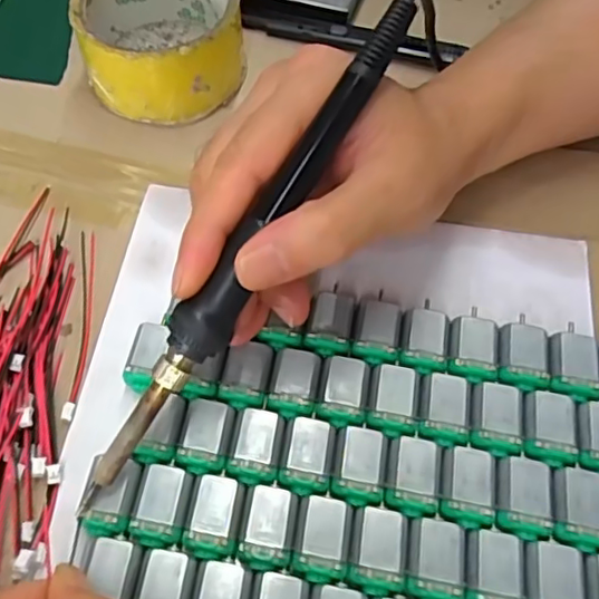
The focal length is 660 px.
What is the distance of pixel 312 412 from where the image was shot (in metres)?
0.259

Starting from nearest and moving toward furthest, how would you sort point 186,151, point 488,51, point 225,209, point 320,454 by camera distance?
point 225,209, point 320,454, point 488,51, point 186,151

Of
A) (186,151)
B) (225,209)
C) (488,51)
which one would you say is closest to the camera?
(225,209)

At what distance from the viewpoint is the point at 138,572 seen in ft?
0.756

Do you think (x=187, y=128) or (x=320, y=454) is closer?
(x=320, y=454)

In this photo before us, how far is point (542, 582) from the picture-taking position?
0.768ft

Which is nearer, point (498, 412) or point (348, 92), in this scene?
point (348, 92)

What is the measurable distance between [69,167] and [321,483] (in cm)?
19.6

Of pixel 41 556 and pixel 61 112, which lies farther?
pixel 61 112

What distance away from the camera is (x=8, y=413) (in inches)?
10.06

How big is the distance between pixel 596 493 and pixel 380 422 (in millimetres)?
78

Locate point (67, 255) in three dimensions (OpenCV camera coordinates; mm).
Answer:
(-107, -20, 297)

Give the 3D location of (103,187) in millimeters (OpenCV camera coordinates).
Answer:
(-98, -56, 317)

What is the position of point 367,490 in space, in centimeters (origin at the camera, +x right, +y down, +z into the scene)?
(2.4, 6.7, 24.3)

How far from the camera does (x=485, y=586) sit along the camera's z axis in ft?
0.760

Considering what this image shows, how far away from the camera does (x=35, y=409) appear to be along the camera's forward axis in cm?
25.8

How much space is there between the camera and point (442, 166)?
0.782ft

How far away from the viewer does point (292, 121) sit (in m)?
0.225

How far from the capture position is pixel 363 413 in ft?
0.840

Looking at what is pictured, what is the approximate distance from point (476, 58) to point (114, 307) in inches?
7.78

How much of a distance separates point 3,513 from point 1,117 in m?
0.203

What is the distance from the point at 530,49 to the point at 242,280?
17.5 cm

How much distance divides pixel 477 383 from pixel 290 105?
130 millimetres
